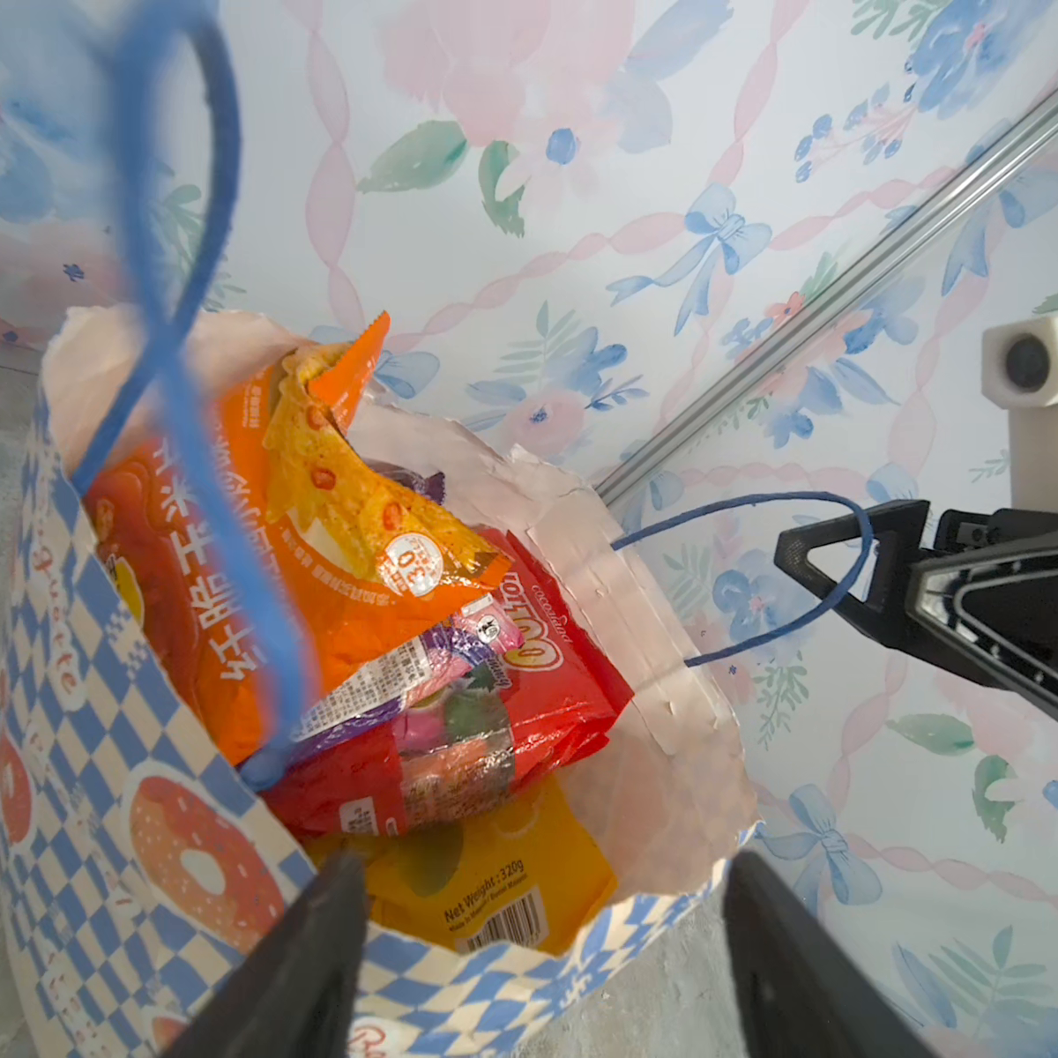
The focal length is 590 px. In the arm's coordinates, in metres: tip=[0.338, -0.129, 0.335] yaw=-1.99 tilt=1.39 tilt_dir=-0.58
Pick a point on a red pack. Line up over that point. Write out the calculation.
Red pack: pixel (545, 661)
Where the gripper would land: (393, 952)
Error right in the picture ≈ 0.059 m
Error up in the picture ≈ 0.115 m
Picture right, in the arm's axes = (cos(yaw), sin(yaw)) = (cos(-1.99), sin(-1.99)) = (-0.407, -0.913)
Picture up, in the arm's axes = (-sin(yaw), cos(yaw)) = (0.913, -0.407)
Move = error right × picture right + error up × picture up = 0.059 × (-0.407, -0.913) + 0.115 × (0.913, -0.407) = (0.081, -0.101) m
New position = tip + move = (0.338, -0.129) + (0.081, -0.101) = (0.419, -0.230) m
Distance to move = √(0.081² + (-0.101)²) = 0.129 m
Lined up before moving (within 0.02 m)? 0.129 ≥ 0.02, so no
